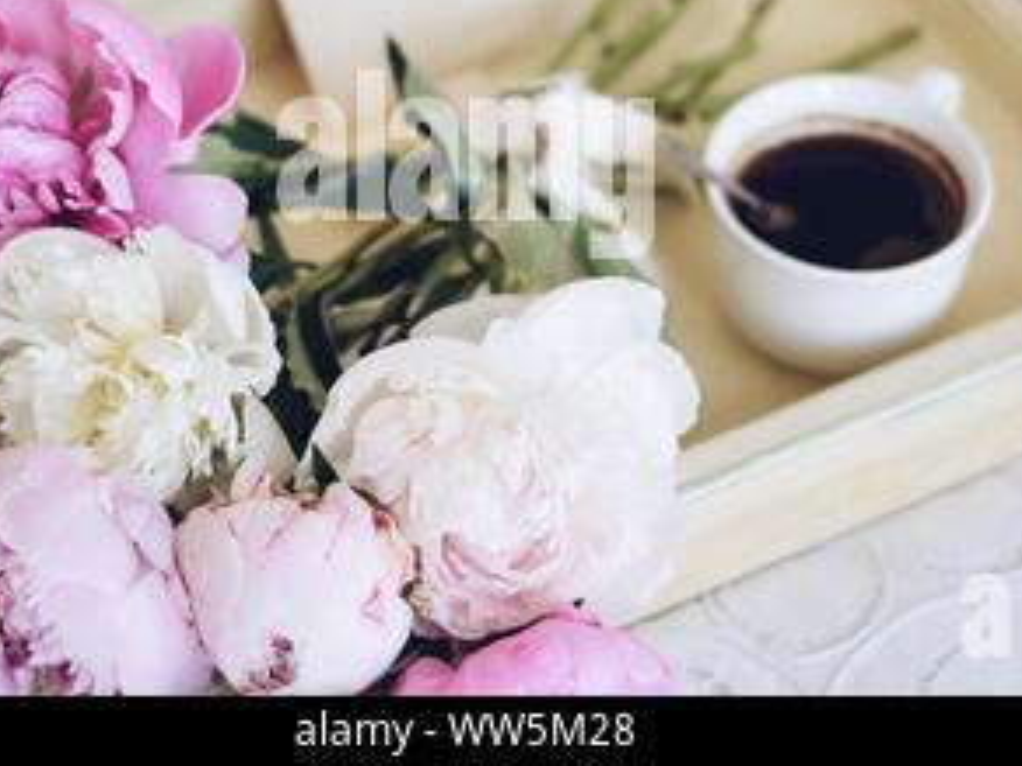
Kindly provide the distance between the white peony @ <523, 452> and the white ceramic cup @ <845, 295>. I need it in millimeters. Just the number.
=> 205
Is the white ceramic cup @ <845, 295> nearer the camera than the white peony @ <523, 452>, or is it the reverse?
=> white peony
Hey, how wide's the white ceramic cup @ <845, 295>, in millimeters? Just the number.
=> 87
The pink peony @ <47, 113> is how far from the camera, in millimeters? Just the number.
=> 823
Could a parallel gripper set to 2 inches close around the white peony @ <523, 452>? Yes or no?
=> no
